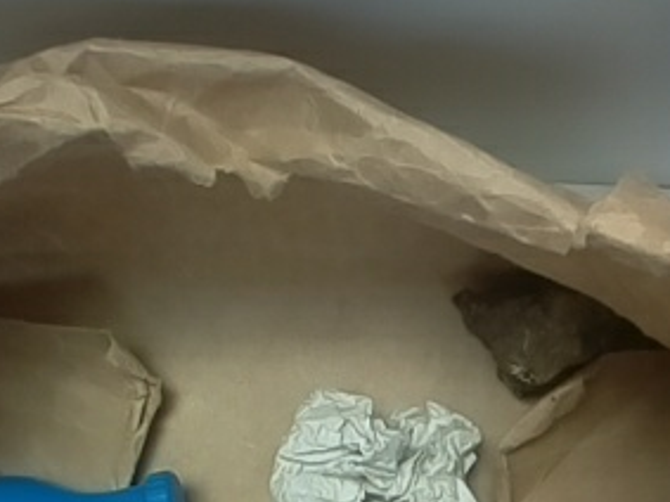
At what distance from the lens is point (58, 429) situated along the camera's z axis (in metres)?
0.219

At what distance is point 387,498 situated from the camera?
7.51 inches

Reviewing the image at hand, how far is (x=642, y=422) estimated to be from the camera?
0.703 feet

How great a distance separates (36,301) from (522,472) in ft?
0.487

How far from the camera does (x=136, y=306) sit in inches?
9.04

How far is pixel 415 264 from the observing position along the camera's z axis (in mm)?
229

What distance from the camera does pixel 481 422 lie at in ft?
0.713

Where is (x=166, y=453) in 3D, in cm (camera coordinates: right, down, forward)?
(-4.8, 5.7, 21.9)

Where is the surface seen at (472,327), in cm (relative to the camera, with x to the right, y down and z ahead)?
(3.9, 2.2, 22.4)

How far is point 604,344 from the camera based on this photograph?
0.215 m

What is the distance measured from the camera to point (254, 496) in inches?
8.45

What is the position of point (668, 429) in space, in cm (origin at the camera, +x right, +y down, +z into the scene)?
(9.4, 4.9, 21.3)

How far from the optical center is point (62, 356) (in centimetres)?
22.5
